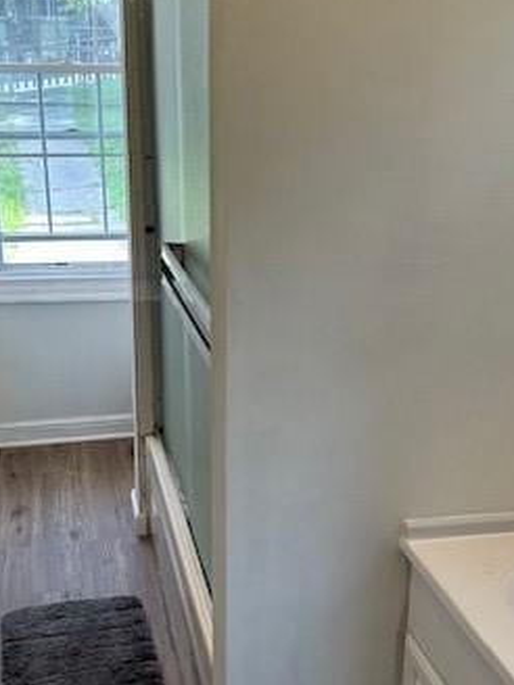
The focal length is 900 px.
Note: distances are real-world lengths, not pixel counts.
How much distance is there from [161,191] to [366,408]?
157cm

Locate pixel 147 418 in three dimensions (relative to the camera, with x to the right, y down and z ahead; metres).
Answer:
(-0.39, 0.28, 3.22)

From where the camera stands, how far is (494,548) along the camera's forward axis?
154 cm

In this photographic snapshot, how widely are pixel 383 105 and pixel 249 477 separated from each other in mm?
607

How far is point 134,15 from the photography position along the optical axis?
2.89 meters

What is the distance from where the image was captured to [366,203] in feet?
4.59

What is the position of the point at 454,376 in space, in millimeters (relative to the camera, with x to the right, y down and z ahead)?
(326, 59, 1504)

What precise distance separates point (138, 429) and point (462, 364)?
1.93 metres

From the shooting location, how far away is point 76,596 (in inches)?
115

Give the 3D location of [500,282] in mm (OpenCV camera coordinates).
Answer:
(390, -93, 1478)

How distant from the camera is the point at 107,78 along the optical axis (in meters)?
4.06

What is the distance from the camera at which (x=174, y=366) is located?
2.79m

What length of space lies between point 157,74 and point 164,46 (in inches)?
6.4

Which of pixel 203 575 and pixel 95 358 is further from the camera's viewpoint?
pixel 95 358

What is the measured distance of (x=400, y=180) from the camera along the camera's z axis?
1.40 meters

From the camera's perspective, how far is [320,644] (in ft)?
5.16

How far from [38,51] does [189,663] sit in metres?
2.74

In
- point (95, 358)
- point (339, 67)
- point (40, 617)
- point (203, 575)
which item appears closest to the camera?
point (339, 67)

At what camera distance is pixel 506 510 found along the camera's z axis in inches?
62.1

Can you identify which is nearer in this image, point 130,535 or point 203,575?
point 203,575

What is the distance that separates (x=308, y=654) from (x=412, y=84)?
3.16ft

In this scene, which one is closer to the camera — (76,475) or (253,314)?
(253,314)

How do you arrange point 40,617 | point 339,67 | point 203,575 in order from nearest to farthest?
point 339,67, point 203,575, point 40,617
